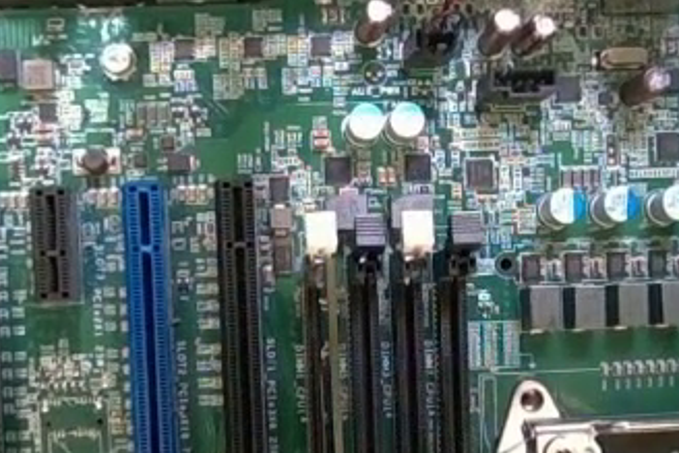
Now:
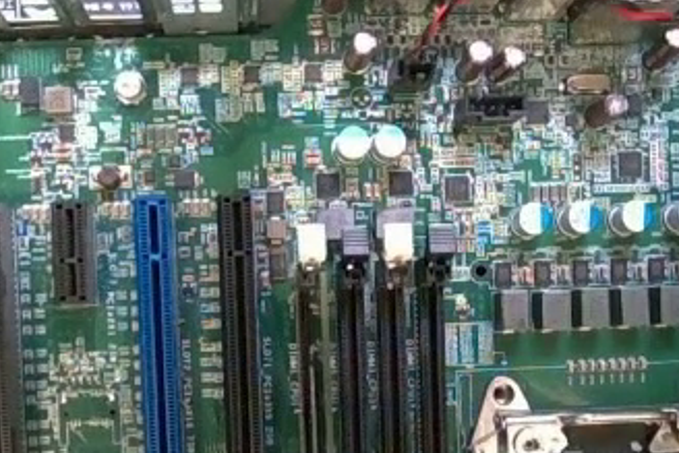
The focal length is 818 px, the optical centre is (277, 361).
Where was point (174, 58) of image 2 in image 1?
[167, 30]
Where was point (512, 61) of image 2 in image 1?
[542, 30]
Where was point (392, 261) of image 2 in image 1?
[410, 253]
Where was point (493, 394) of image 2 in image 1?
[520, 399]
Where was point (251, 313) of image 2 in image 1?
[253, 311]
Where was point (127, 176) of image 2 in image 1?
[115, 160]
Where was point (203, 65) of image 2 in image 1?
[199, 36]
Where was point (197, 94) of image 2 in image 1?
[193, 69]
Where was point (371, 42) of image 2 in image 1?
[386, 10]
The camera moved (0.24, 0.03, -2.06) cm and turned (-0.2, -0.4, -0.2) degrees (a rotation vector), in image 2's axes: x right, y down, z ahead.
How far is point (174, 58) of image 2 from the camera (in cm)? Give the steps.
Match in image 1: (167, 30)
Lens distortion: small
With the camera's turn undone = (167, 30) rotated by (0.2, 0.4, 0.2) degrees = (174, 27)
Shift in y = 27 - 58 = -31 px
Pixels from centre = 27 - 361 = -334 px
Depth = (focal length × move down - pixels from centre × move ahead) / shift = (818 × 0.03 - (-334) × (-2.06)) / (-31) = (24.54 - 688.04) / (-31) = -663.5 / (-31) = 21.4 cm
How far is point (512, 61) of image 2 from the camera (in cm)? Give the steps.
Match in image 1: (542, 30)
Lens distortion: small
With the camera's turn undone = (542, 30) rotated by (0.2, 0.4, 0.2) degrees = (550, 27)
Shift in x = 550 - 512 = 38 px
Pixels from centre = 550 - 277 = 273 px
Depth = (focal length × move right - pixels from centre × move ahead) / shift = (818 × 0.24 - 273 × (-2.06)) / 38 = (196.32 - (-562.38)) / 38 = 758.7 / 38 = 20.0 cm
